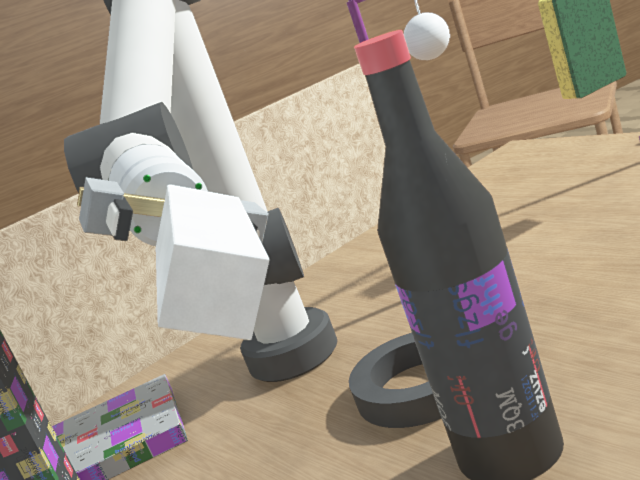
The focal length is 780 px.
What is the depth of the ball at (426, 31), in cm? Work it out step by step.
Actual size ≈ 4.5 cm
Opposite edges: (426, 13), (426, 59)
Apparent size = 59 − 13 = 46 px
Depth = focal length × actual size / apparent size = 780 × 4.5 / 46 = 76.3 cm
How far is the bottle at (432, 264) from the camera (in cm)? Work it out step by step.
Actual size ≈ 7.3 cm
Opposite edges: (393, 278), (504, 241)
Apparent size = √((504 − 393)² + (278 − 241)²) = 117 px
Depth = focal length × actual size / apparent size = 780 × 7.3 / 117 = 48.7 cm
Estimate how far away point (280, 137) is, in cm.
131.1
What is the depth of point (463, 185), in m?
0.472
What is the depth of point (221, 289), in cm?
36.1
